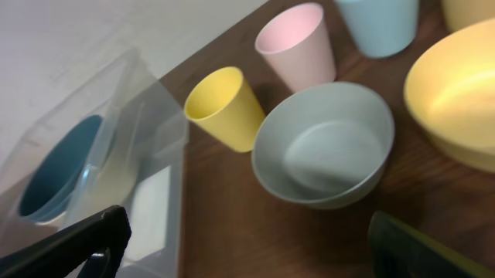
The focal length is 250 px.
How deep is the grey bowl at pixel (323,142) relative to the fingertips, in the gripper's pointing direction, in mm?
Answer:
The approach-axis offset between the TCP and the grey bowl at pixel (323,142) is 159 mm.
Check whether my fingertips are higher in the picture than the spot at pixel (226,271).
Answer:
Yes.
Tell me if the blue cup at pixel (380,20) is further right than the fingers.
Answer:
Yes.
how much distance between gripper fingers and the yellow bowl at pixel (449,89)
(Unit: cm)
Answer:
Measured from the fingertips, the yellow bowl at pixel (449,89) is 22.4 cm away.
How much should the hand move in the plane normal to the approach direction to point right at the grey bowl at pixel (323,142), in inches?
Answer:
The alignment correction needed for the grey bowl at pixel (323,142) in the tool frame is 3.1 in to the right and 1.5 in down.
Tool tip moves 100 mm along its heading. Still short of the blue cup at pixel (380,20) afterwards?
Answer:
Yes.
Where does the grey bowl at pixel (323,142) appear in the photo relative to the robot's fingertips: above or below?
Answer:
The grey bowl at pixel (323,142) appears above the robot's fingertips in the photo.
